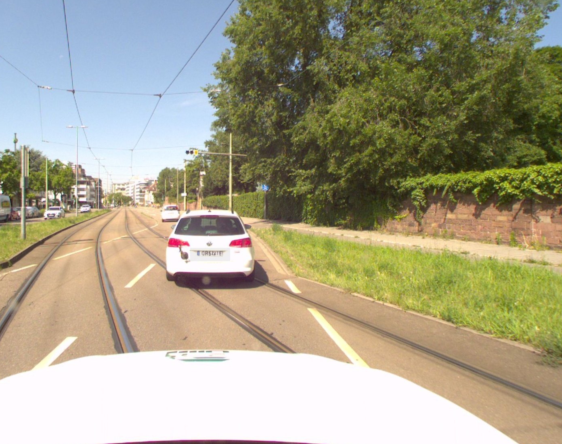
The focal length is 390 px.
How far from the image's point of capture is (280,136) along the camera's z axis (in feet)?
83.4

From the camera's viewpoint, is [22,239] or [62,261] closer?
[62,261]

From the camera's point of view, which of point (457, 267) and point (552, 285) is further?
point (457, 267)

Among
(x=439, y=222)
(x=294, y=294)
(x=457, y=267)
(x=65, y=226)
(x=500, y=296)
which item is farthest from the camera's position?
(x=65, y=226)

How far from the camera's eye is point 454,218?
672 inches

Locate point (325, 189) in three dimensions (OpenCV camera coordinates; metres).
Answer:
(2.01, -1.67, 20.86)

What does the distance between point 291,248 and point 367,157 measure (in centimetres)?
839

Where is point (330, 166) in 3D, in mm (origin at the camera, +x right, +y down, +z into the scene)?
(2362, -2949, 21790)

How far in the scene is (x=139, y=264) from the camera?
32.4ft

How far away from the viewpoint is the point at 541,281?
8.01m

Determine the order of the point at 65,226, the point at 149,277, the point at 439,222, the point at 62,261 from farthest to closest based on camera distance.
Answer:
the point at 65,226 → the point at 439,222 → the point at 62,261 → the point at 149,277

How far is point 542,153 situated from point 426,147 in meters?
43.4

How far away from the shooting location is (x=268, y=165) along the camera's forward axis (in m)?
26.5

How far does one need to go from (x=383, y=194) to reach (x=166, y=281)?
15440 millimetres

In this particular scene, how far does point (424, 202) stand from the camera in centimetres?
1844

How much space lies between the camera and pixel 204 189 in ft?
195

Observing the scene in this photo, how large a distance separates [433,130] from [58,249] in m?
15.7

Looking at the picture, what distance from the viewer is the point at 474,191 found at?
16.0 meters

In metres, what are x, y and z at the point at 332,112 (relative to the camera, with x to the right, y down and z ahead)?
(2.18, -5.09, 19.23)

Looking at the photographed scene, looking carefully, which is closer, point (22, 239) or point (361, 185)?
point (22, 239)

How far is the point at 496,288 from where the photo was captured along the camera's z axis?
7087 millimetres

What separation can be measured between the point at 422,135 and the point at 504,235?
18.1 feet

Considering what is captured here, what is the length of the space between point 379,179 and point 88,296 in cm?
1667
